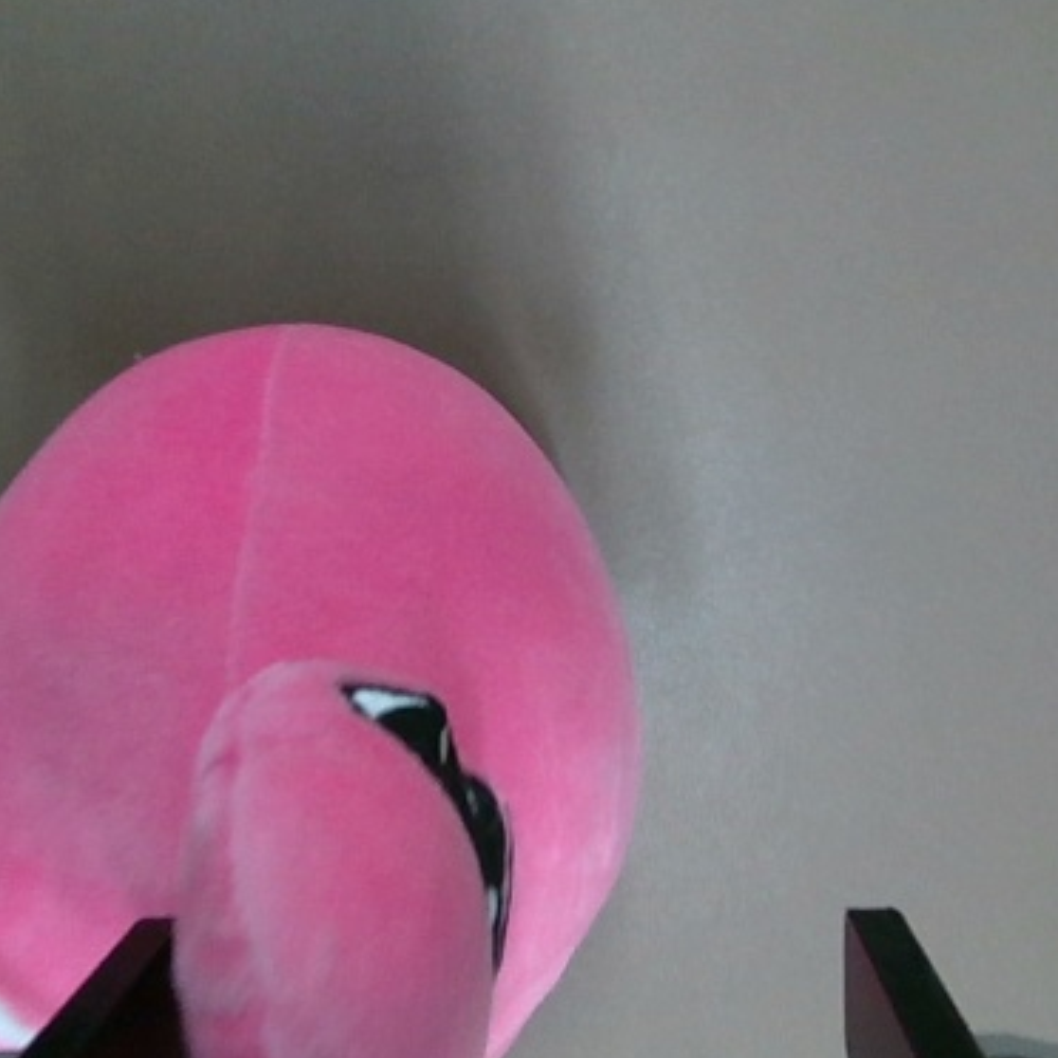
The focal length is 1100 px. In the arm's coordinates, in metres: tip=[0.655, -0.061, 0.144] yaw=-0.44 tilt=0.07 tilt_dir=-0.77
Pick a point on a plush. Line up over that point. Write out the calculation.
Plush: at (268, 675)
Where the gripper would land: (522, 919)
Offset right in the picture ≈ -0.034 m
Offset up in the picture ≈ 0.042 m
Picture right, in the arm's axes = (cos(yaw), sin(yaw)) = (cos(-0.44), sin(-0.44)) = (0.905, -0.426)
Picture up, in the arm's axes = (-sin(yaw), cos(yaw)) = (0.426, 0.905)
Move = offset right · picture right + offset up · picture up = -0.034 · (0.905, -0.426) + 0.042 · (0.426, 0.905) = (-0.013, 0.052) m
Target = tip + move = (0.655, -0.061) + (-0.013, 0.052) = (0.642, -0.009) m
Distance to move = √((-0.013)² + 0.052²) = 0.054 m
Lined up before moving (within 0.02 m)? 0.054 ≥ 0.02, so no
